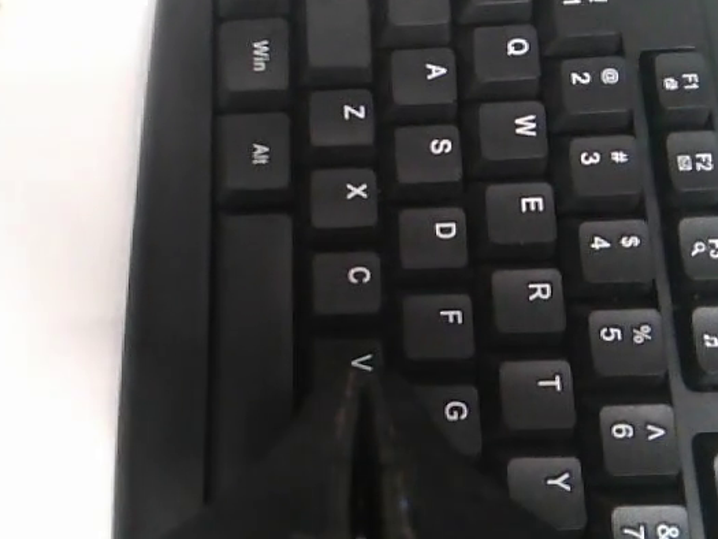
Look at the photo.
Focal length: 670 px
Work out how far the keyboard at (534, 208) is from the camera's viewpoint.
14.7 centimeters
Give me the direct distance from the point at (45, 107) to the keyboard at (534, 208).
12.6 centimeters
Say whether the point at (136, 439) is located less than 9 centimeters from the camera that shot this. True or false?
false
